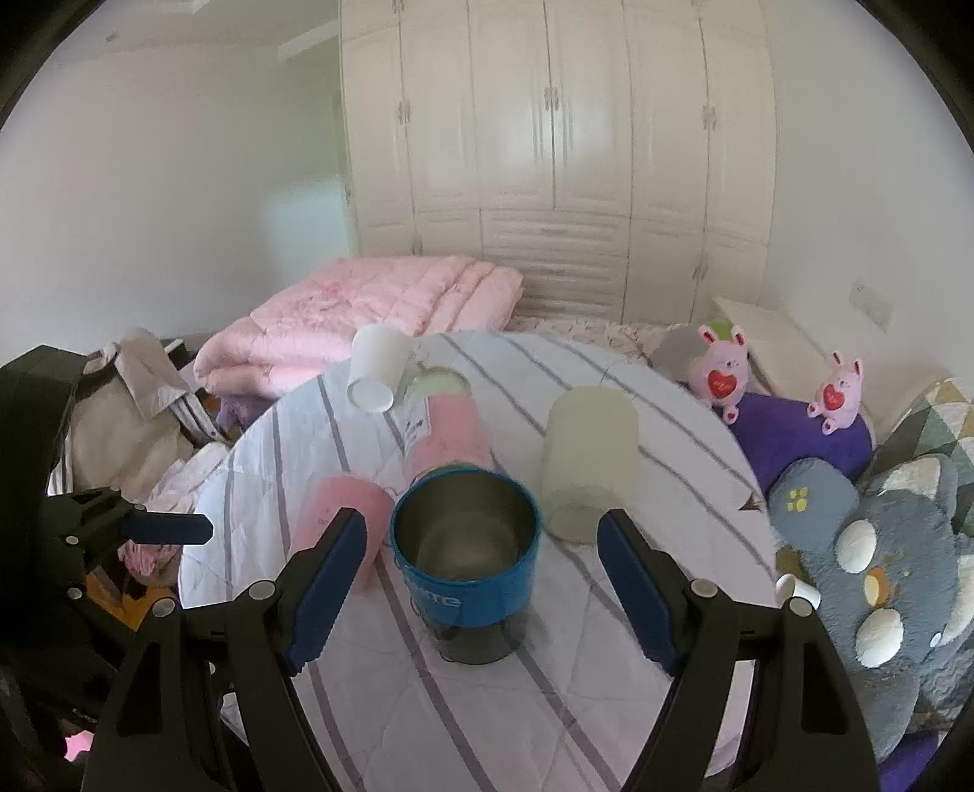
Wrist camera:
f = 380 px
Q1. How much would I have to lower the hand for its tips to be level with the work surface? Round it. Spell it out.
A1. five inches

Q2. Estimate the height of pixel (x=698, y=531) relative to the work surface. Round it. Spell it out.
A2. zero inches

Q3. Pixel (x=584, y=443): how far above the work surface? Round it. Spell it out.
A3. two inches

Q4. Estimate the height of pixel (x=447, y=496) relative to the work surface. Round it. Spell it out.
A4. four inches

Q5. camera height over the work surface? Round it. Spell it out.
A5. nine inches

